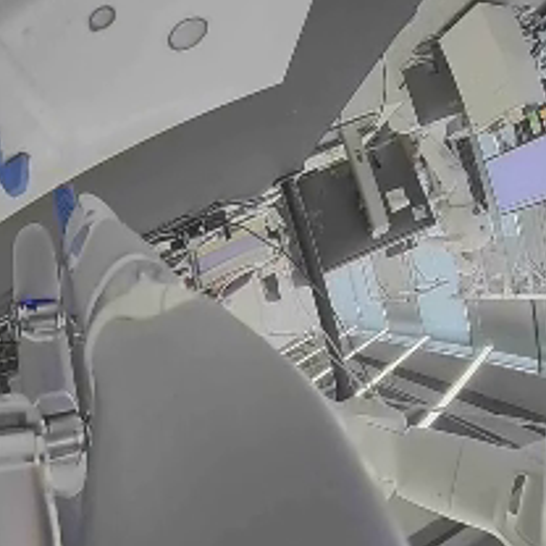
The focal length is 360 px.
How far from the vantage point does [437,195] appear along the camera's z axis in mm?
3049

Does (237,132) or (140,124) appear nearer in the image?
(140,124)

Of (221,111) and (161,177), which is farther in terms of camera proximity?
(161,177)

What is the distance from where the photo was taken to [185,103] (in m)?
0.253

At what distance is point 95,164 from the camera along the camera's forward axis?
0.859 feet

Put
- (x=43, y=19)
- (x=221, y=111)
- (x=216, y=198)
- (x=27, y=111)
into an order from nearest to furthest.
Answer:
(x=43, y=19), (x=27, y=111), (x=221, y=111), (x=216, y=198)

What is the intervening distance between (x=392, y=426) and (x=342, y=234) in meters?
0.941

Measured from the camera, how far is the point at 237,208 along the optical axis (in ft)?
2.231

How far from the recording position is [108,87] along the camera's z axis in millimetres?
185

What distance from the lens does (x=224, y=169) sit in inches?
18.08

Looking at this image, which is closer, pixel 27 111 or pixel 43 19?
pixel 43 19

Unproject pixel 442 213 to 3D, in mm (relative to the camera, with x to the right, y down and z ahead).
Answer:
(1493, -445, 3047)

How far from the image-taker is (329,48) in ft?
0.931

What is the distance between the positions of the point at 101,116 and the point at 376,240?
1.301 metres

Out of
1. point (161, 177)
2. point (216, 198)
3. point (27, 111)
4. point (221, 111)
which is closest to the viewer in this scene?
point (27, 111)

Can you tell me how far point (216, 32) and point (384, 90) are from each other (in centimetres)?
131.6

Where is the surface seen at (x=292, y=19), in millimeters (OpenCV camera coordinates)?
(20, -134, 222)

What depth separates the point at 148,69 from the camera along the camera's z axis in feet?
0.627

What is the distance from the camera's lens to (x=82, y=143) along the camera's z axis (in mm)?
220

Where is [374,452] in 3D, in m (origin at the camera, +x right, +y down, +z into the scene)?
(0.163, 0.209, 0.512)

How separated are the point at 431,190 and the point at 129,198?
3138 millimetres

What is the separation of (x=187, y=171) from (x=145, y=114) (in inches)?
6.81

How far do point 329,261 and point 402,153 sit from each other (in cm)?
50.7
